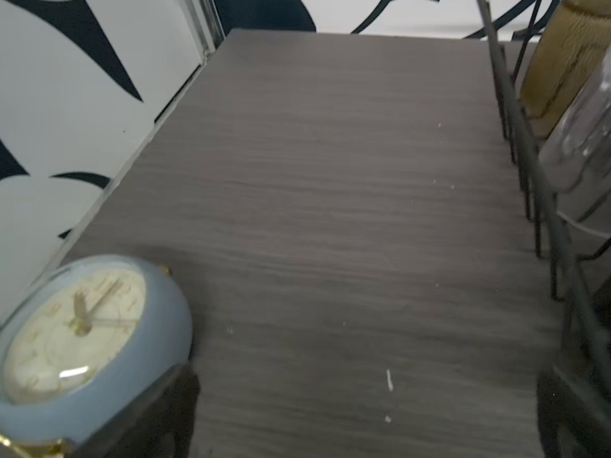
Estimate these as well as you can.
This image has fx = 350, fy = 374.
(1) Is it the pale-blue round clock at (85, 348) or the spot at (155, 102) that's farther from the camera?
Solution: The spot at (155, 102)
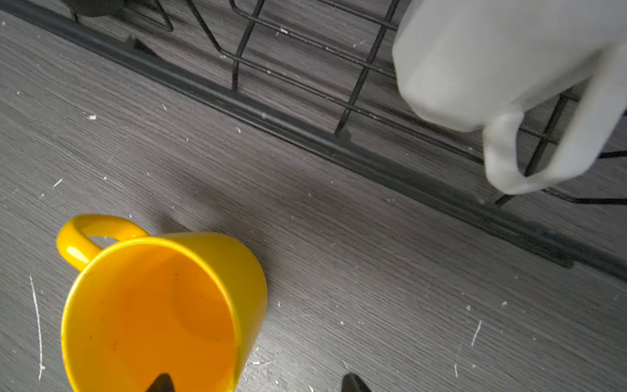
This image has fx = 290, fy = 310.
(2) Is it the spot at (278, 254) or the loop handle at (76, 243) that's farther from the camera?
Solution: The spot at (278, 254)
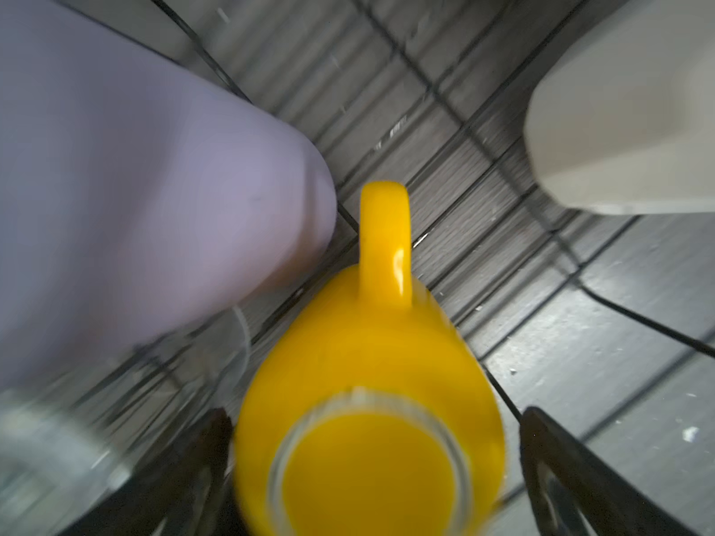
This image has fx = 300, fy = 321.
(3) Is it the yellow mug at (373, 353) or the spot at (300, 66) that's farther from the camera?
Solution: The spot at (300, 66)
